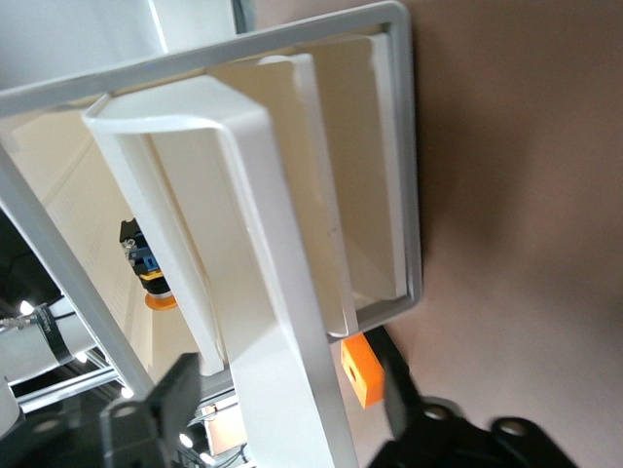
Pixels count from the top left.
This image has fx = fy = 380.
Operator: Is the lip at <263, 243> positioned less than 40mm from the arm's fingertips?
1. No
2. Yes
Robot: 1. No
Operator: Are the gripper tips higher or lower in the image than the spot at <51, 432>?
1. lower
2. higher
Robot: 2. higher
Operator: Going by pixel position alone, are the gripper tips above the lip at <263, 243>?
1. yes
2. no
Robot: 2. no
